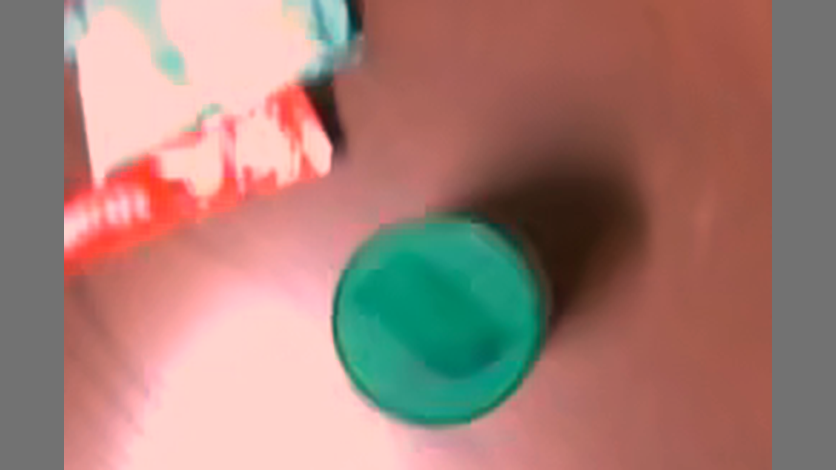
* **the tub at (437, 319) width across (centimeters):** 6.6
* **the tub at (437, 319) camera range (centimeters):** 28.5
